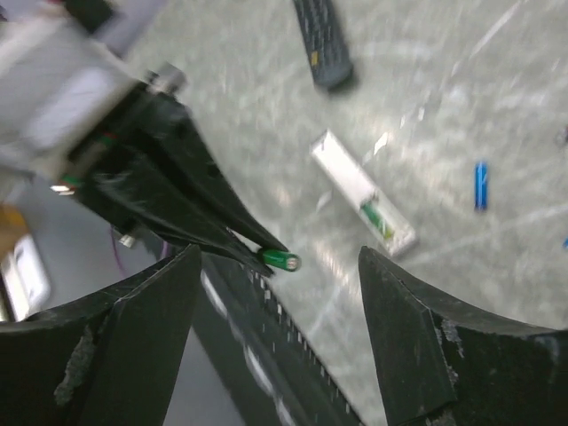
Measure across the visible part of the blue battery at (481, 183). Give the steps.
Actual size ≈ 4.5 cm
Edges: (481, 161), (481, 209)
Apparent size = 209 − 161 = 48 px
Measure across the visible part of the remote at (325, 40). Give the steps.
Actual size ≈ 4.9 cm
Edges: (304, 46), (343, 36)
Apparent size = √((343 − 304)² + (46 − 36)²) = 40 px
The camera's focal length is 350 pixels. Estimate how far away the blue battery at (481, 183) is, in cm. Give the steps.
Distance = focal length × actual size / apparent size = 350 × 4.5 / 48 = 32.8 cm
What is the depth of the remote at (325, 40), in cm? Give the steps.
Distance = focal length × actual size / apparent size = 350 × 4.9 / 40 = 42.9 cm
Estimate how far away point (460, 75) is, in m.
0.36
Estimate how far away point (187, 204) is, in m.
0.19
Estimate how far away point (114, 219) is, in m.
0.18
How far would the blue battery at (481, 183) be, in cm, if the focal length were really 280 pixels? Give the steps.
Distance = focal length × actual size / apparent size = 280 × 4.5 / 48 = 26.2 cm
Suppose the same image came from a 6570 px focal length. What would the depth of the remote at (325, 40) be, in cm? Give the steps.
Distance = focal length × actual size / apparent size = 6570 × 4.9 / 40 = 804.8 cm
